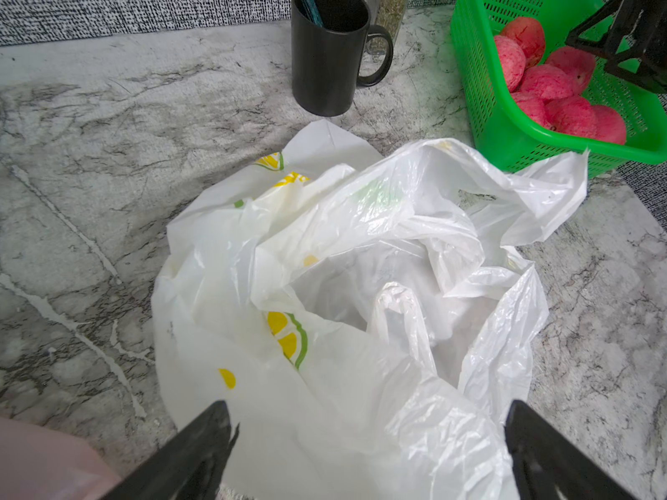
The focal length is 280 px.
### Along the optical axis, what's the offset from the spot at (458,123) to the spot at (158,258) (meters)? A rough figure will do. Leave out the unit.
-0.13

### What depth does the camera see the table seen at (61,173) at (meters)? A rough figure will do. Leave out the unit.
0.28

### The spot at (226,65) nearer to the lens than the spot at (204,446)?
nope

